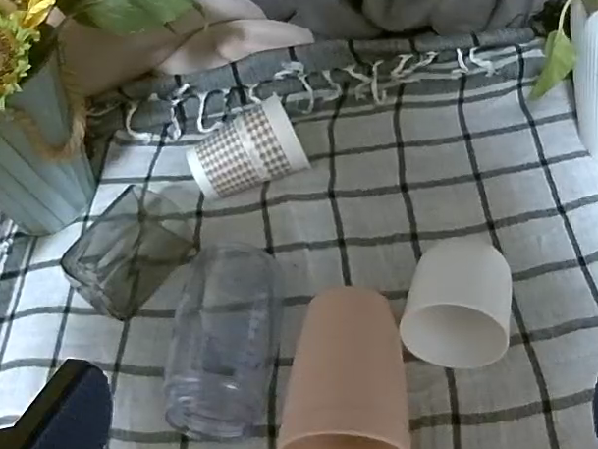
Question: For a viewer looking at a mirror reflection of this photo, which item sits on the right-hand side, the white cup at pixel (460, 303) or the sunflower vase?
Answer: the sunflower vase

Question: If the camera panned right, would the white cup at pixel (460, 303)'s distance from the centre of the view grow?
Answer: no

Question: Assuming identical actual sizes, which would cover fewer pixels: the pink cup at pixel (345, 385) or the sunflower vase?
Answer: the sunflower vase

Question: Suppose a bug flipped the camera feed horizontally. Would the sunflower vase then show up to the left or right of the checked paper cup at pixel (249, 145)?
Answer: right

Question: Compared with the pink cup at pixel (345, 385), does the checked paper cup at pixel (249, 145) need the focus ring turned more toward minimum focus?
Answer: no

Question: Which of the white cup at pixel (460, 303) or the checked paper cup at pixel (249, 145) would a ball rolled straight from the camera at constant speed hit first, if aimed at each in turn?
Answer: the white cup

